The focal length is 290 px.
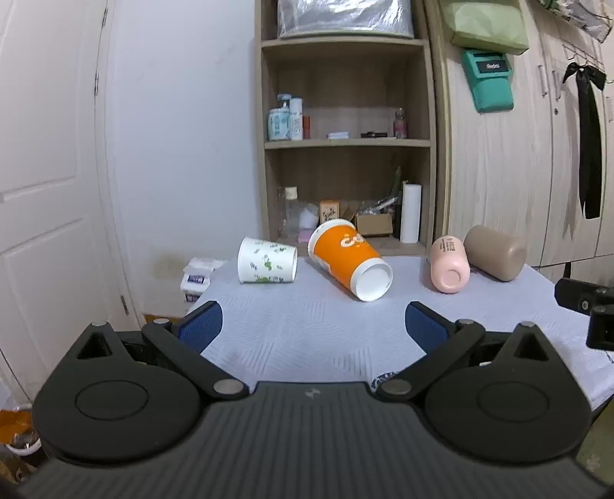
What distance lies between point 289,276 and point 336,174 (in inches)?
27.75

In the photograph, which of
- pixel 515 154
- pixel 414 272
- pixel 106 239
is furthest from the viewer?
pixel 106 239

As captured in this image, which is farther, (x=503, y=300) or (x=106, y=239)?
(x=106, y=239)

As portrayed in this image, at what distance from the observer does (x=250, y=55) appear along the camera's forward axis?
994 mm

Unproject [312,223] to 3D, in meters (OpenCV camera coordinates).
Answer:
(0.005, -0.061, 1.013)

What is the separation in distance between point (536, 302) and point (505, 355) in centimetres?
39.9

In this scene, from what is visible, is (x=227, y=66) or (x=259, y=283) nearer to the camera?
(x=259, y=283)

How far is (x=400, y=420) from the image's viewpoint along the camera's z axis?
0.159 ft

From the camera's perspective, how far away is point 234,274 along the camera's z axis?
0.48m

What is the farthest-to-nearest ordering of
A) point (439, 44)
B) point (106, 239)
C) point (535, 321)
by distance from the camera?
point (106, 239), point (439, 44), point (535, 321)

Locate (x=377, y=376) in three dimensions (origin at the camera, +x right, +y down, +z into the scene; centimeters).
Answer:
(6.4, 13.1, 24.8)

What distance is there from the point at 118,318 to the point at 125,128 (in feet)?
3.17

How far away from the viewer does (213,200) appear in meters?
1.19

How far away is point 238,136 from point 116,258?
871 millimetres

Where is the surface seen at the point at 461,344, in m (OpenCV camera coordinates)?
(0.047, 0.033, 0.076)

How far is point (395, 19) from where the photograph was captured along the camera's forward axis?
0.61m

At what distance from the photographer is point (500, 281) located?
1.359 ft

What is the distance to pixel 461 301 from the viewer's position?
36.8 centimetres

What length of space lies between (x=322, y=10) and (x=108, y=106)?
1.11m

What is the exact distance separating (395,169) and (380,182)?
7.7cm

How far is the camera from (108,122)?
1.05 m

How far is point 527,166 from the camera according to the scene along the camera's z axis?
0.66m
